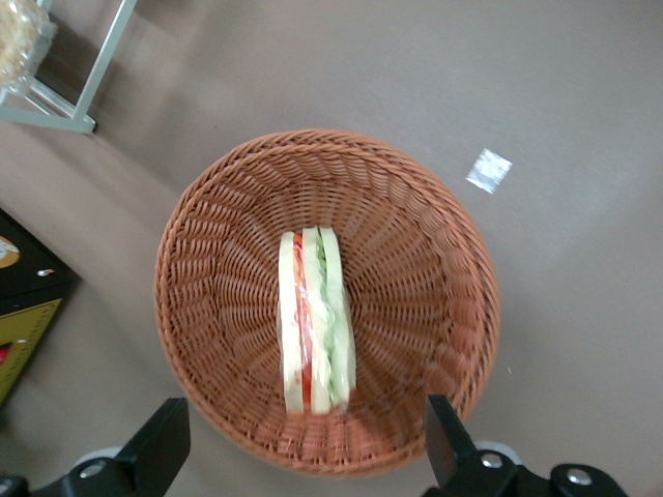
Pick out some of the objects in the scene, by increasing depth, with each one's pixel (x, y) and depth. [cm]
- wrapped sandwich: [317, 341], 28.7 cm
- brown wicker basket: [421, 281], 35.4 cm
- black and yellow box: [34, 284], 39.7 cm

